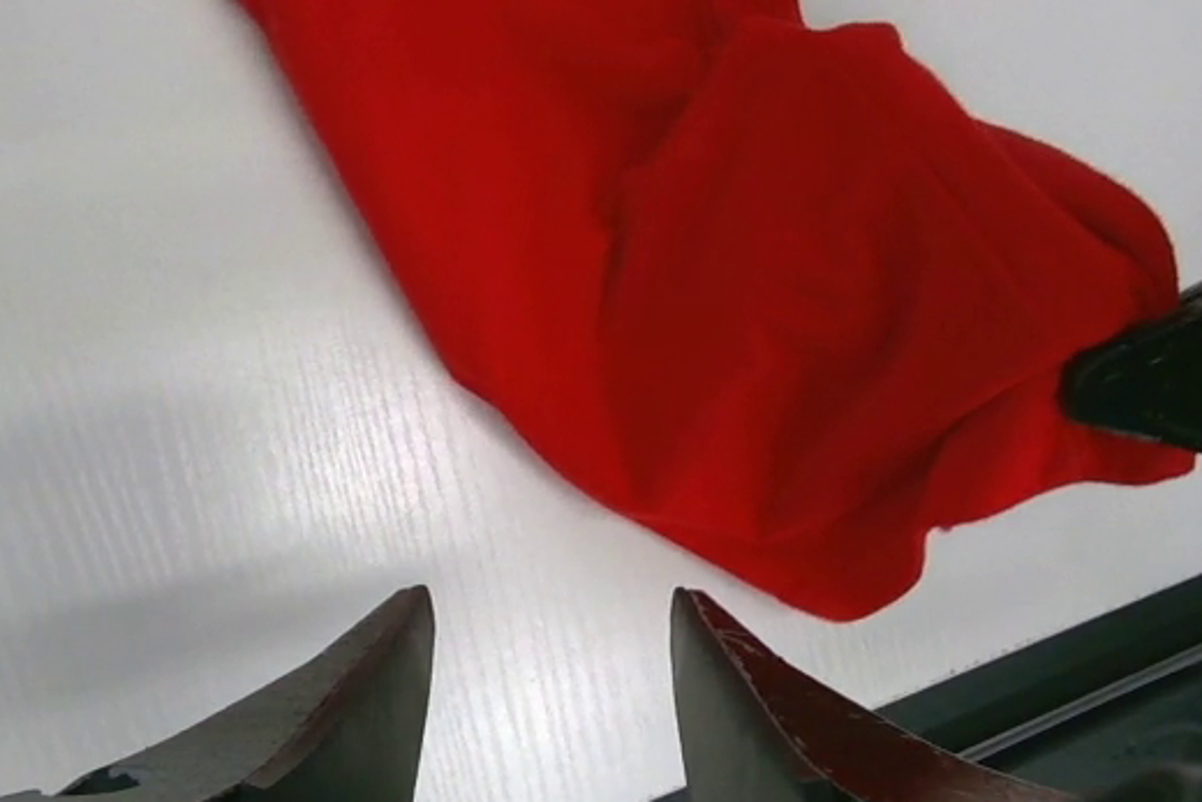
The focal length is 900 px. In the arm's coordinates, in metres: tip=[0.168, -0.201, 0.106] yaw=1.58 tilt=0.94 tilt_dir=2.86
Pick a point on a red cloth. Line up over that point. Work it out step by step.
Red cloth: at (770, 294)
Where the gripper would land: (398, 579)
Gap right in the image ≈ 0.082 m
Gap up in the image ≈ 0.070 m
Image right, in the arm's axes = (cos(yaw), sin(yaw)) = (cos(1.58), sin(1.58)) = (-0.009, 1.000)
Image up, in the arm's axes = (-sin(yaw), cos(yaw)) = (-1.000, -0.009)
Move = gap right * image right + gap up * image up = 0.082 * (-0.009, 1.000) + 0.070 * (-1.000, -0.009) = (-0.071, 0.081) m
New position = tip + move = (0.168, -0.201) + (-0.071, 0.081) = (0.097, -0.120) m
Distance to move = sqrt((-0.071)^2 + 0.081^2) = 0.108 m
Lined up to begin with (within 0.02 m)? 0.108 >= 0.02, so no
